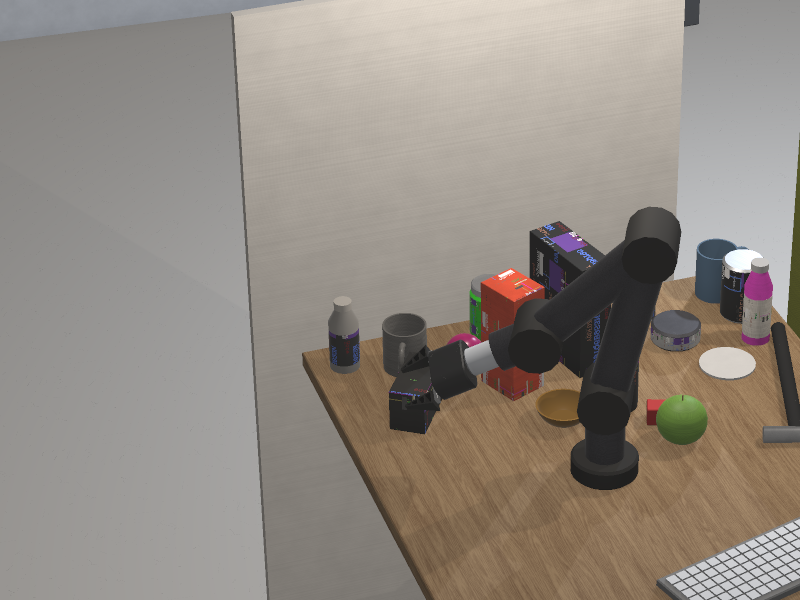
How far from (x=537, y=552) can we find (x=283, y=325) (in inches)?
38.74

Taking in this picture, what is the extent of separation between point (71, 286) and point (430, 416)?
2286mm

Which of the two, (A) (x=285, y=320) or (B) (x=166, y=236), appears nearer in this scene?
(A) (x=285, y=320)

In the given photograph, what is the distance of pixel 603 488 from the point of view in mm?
4143

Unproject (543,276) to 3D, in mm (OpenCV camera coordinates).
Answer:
(240, -39, 4416)

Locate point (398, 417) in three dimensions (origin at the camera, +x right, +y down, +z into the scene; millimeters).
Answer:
(-2, 191, 4284)

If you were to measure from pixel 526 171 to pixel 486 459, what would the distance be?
2.583ft

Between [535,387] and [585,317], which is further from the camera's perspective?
[535,387]

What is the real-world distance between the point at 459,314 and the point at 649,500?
3.017 feet

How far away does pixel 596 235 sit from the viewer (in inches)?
195.19

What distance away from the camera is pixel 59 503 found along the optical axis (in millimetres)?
5674

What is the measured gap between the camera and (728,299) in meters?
4.526

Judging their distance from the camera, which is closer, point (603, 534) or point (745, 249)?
point (603, 534)

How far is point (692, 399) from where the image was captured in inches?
166.37

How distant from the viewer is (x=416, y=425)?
4282 millimetres

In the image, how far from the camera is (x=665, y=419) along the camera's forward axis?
13.819 ft

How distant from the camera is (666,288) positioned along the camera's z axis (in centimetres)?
464.5

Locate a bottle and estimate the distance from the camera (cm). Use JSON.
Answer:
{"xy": [757, 304], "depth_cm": 444.2}
